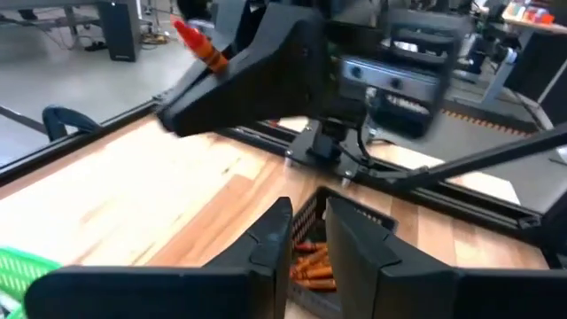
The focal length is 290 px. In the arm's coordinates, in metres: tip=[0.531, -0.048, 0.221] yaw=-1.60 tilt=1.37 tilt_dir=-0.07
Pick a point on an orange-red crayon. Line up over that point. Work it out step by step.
Orange-red crayon: pixel (197, 41)
Spot straight below the gripper: below the image
Offset right in the image ≈ -0.054 m
Offset up in the image ≈ 0.045 m
Image right, in the arm's axes = (cos(yaw), sin(yaw)) = (cos(-1.60), sin(-1.60)) = (-0.029, -1.000)
Image up, in the arm's axes = (-sin(yaw), cos(yaw)) = (1.000, -0.029)
Move = offset right · image right + offset up · image up = -0.054 · (-0.029, -1.000) + 0.045 · (1.000, -0.029) = (0.047, 0.053) m
Target = tip + move = (0.531, -0.048) + (0.047, 0.053) = (0.578, 0.005) m
Distance to move = √(0.047² + 0.053²) = 0.071 m
Lined up before moving (within 0.02 m)? 0.071 ≥ 0.02, so no
